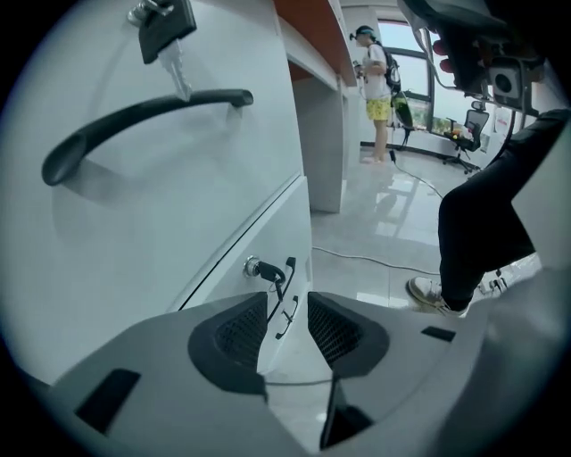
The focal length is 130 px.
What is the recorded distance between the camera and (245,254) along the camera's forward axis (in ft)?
0.399

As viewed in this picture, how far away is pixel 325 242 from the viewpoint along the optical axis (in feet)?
2.243

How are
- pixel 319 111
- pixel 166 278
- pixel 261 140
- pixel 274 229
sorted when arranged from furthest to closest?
pixel 319 111
pixel 274 229
pixel 261 140
pixel 166 278

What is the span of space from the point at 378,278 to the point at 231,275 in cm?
60.3

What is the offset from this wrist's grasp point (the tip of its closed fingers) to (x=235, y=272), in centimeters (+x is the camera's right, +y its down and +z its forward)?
(-5.2, -1.5, -0.5)

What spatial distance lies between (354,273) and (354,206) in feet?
1.696

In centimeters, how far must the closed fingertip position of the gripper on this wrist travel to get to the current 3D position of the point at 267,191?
9.4

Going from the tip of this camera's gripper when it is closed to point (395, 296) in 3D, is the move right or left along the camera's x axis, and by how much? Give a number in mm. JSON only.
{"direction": "right", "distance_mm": 416}

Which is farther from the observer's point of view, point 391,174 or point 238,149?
point 391,174

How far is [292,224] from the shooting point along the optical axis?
0.626ft

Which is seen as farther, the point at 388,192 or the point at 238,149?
the point at 388,192

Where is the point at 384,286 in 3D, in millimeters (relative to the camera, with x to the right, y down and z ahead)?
(395, 243, 451)

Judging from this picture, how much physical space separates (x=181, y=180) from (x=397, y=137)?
3511mm

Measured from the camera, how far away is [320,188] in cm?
78.6

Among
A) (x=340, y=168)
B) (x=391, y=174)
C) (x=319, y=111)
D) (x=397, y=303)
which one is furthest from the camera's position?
(x=391, y=174)

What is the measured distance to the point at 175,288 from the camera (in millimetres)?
61

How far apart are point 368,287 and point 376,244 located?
25.2 centimetres

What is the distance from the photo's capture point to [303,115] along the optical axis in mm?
535

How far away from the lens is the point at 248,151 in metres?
0.092

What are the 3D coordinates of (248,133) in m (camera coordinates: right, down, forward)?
(-0.029, -0.070, 0.086)

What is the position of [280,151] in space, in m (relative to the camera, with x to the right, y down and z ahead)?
(-0.007, -0.079, 0.129)

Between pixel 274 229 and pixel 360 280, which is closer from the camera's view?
pixel 274 229

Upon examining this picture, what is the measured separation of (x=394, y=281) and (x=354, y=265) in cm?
18.8

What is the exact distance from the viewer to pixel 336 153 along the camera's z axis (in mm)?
605

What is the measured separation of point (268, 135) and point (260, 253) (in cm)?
11.0

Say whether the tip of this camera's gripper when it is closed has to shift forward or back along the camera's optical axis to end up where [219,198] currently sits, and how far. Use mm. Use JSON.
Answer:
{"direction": "back", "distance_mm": 29}

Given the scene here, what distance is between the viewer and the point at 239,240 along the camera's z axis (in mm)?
107
